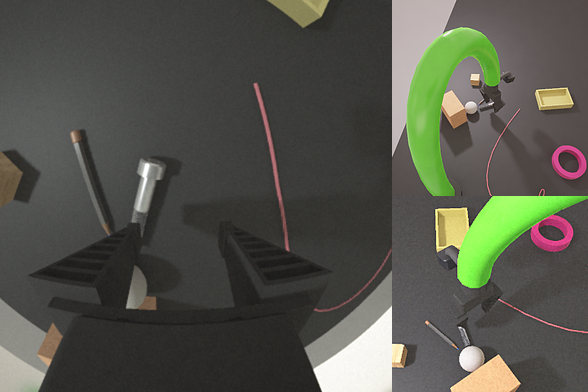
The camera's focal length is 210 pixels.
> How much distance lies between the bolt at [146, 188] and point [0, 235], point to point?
Approx. 19.4 centimeters.
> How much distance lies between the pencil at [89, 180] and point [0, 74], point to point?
Approx. 14.2 centimeters.
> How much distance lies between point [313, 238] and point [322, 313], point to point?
Approx. 17.5 centimeters.
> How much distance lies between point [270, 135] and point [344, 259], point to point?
Approx. 19.6 centimeters.
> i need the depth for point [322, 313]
Approx. 24.9 centimeters.
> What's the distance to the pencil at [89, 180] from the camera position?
Approx. 13.9 centimeters.
